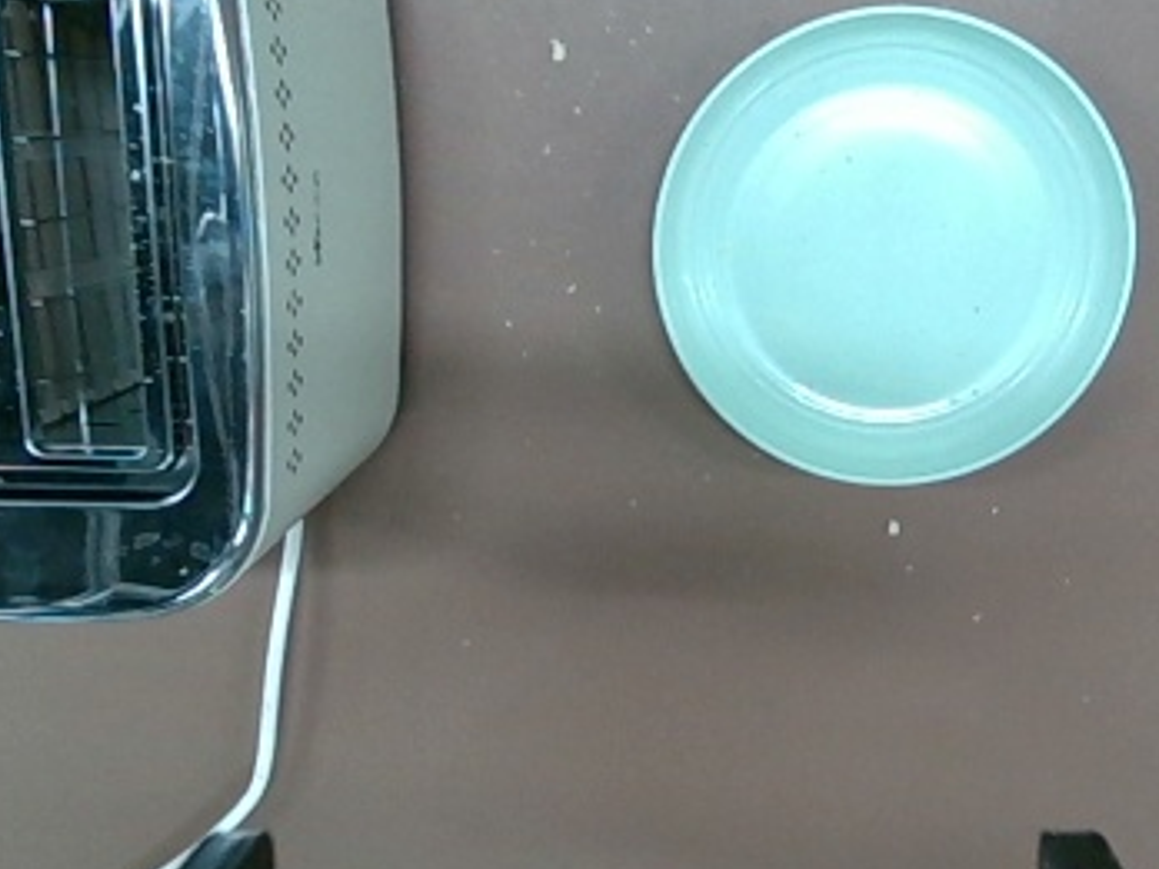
> Does the toaster fall inside the right half of the frame?
(A) yes
(B) no
(B) no
> To set a cup down as far from the toaster as possible, which side of the image should it go on, right or left?
(A) left
(B) right
(B) right
